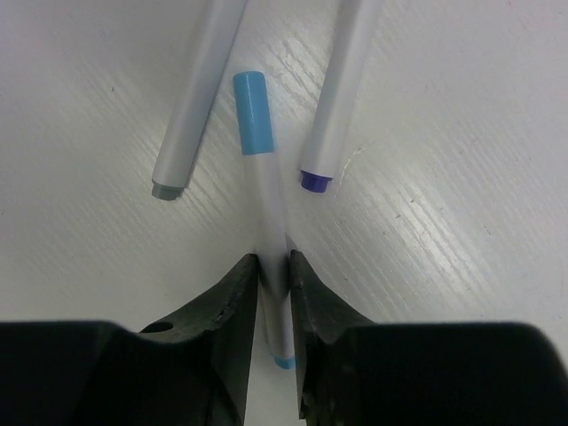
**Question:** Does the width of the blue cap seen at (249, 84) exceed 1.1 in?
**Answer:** no

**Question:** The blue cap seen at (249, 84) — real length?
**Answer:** 1 in

